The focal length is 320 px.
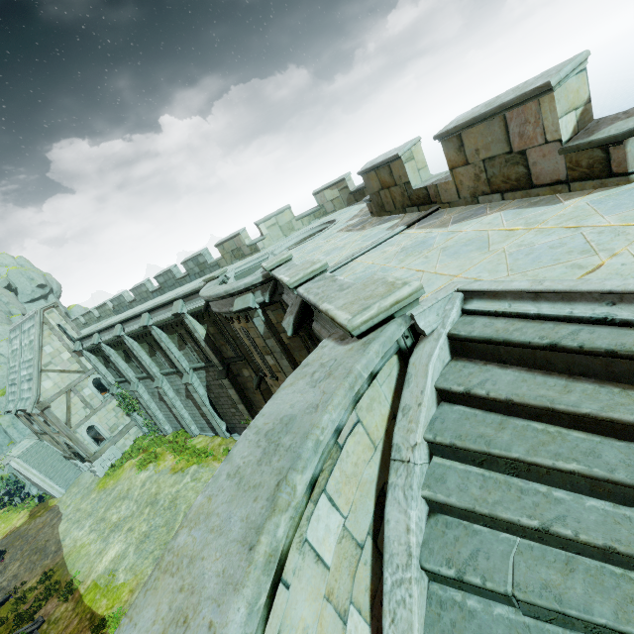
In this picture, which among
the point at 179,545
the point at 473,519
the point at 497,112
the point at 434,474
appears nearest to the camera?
the point at 179,545

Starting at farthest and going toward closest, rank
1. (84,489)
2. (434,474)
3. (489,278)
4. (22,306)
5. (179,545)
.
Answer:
1. (22,306)
2. (84,489)
3. (489,278)
4. (434,474)
5. (179,545)

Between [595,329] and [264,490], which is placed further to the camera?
[595,329]

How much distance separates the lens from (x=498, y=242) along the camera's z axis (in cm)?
414

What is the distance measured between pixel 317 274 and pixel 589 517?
504cm

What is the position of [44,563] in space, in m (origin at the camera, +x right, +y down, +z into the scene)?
(-17.02, 15.35, 19.77)

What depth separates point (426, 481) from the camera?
113 inches

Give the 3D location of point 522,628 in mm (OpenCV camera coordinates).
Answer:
(1440, 2183, 2221)

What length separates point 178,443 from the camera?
929 inches

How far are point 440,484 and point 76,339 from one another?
1189 inches

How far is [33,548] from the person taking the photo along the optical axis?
21484 mm

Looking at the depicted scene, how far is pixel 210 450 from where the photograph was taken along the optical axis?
21219 mm

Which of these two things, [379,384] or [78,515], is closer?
[379,384]

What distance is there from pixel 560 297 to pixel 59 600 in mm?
25083

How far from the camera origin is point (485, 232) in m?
4.64

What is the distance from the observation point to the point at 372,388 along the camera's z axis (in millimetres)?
3186

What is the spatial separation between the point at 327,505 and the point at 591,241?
3521 mm

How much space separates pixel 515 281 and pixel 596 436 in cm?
137

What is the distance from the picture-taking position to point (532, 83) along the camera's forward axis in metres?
4.34

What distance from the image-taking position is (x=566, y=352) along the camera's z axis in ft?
7.90

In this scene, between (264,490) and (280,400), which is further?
(280,400)

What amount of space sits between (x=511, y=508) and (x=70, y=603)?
75.7ft

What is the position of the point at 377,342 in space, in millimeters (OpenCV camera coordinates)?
(600, 249, 3121)
